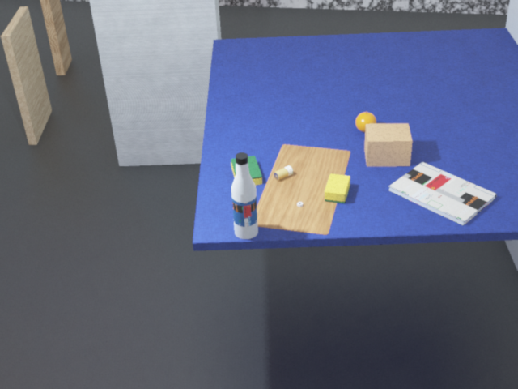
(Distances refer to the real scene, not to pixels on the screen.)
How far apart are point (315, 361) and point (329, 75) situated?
3.202 ft

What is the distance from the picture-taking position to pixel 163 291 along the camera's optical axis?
2.799 m

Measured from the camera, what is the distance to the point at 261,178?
6.747 feet

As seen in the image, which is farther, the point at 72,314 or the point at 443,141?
the point at 72,314

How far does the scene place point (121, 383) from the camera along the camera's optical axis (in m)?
2.449

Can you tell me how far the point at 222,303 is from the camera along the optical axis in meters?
2.734

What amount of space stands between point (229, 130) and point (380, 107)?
0.493 metres

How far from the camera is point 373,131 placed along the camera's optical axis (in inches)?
83.02

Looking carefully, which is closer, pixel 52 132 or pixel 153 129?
pixel 153 129

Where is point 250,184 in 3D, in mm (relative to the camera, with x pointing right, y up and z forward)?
(-20, 24, 1796)

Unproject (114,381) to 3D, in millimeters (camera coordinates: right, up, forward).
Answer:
(-477, -616, 2459)

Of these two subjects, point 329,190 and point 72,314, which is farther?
point 72,314

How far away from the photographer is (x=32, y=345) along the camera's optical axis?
2602 mm

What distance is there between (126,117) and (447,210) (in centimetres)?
182.8

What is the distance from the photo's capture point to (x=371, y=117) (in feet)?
7.338

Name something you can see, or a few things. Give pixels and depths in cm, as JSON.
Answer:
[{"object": "battery", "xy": [283, 173], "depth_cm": 207.0}, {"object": "sponge", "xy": [337, 189], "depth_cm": 197.7}]

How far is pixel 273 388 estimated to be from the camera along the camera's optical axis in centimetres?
240.9

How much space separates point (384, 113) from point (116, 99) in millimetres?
1398
